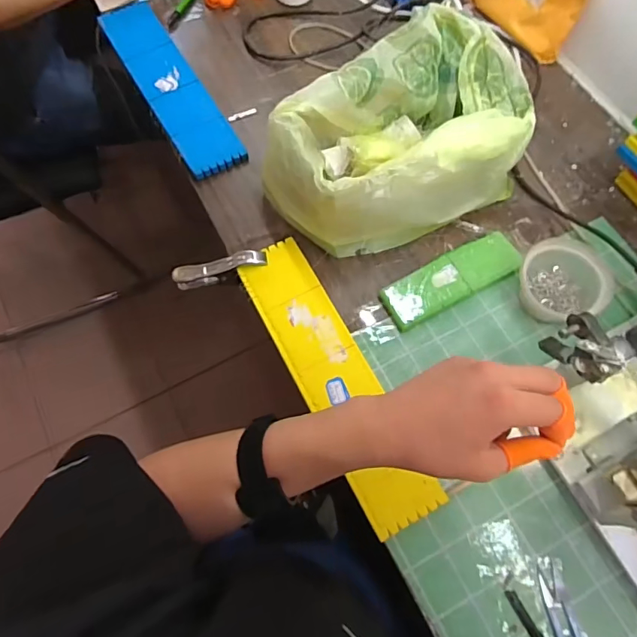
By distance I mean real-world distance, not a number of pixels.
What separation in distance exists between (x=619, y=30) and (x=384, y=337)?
1.758 ft

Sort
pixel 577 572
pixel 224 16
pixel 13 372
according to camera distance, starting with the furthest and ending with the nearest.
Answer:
pixel 13 372 > pixel 224 16 > pixel 577 572

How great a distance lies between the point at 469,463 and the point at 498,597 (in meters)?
0.225

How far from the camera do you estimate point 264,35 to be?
0.748 m

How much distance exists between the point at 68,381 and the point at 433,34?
1.134 meters

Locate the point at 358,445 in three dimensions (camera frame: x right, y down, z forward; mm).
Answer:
(28, 90, 337)

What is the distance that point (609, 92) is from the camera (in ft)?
2.284

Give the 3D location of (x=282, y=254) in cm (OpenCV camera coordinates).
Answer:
(-4.4, -7.9, 58.8)

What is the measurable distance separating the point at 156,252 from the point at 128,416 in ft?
1.587

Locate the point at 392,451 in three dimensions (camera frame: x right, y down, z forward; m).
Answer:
(0.051, 0.093, 0.330)

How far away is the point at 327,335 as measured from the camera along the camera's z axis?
542 mm

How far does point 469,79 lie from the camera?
57.3cm

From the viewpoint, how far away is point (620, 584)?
1.520ft

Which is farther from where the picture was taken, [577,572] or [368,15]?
[368,15]

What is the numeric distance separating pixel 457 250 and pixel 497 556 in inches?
13.49

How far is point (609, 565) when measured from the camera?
471mm

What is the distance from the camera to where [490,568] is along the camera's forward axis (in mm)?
466

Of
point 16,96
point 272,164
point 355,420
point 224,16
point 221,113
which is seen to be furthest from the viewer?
point 16,96

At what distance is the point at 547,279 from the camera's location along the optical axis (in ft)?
1.889

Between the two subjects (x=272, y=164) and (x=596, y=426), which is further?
(x=272, y=164)

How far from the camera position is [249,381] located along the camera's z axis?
4.011 ft

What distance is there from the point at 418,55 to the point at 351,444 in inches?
19.07

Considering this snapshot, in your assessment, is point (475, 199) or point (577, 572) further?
point (475, 199)
